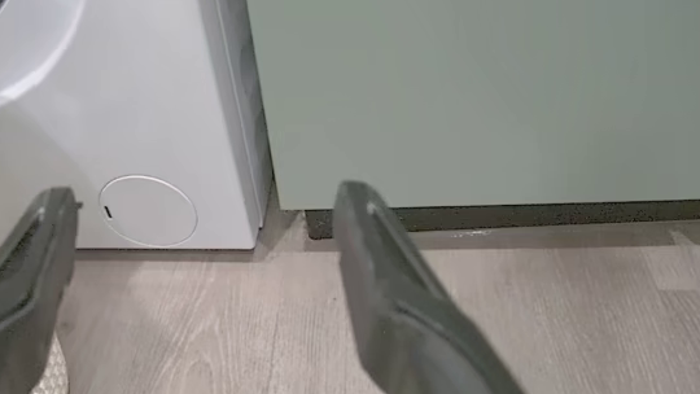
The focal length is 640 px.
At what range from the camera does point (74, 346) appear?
0.663 meters

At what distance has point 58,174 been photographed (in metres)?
0.646

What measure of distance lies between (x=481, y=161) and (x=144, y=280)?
0.388m

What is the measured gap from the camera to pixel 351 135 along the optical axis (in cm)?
61.6

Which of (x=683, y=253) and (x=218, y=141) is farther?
(x=683, y=253)

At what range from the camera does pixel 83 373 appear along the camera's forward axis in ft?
2.078

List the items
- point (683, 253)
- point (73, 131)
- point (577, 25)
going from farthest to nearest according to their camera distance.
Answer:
point (683, 253) > point (73, 131) > point (577, 25)

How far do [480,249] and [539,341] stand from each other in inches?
4.73

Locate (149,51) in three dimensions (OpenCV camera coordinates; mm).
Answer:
(-175, -128, 535)

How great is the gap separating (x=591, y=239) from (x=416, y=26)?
34.8 centimetres

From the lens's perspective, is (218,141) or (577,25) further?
(218,141)

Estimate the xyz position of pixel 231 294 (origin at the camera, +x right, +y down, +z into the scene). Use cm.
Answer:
(-12.9, 10.7, 70.6)

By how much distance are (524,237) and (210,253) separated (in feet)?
1.143

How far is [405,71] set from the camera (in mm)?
566

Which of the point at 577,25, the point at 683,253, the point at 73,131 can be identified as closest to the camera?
the point at 577,25

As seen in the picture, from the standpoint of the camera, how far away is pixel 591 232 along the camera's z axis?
768mm

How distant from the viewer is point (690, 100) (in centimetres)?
59.6

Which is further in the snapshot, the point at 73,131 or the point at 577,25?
the point at 73,131

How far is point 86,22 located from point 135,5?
0.052m

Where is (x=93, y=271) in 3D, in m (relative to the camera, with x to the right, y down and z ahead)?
(-0.303, 0.093, 0.737)

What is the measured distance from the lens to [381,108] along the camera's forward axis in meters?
0.594

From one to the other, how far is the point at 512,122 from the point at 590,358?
0.223 metres

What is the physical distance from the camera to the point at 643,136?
0.622 m
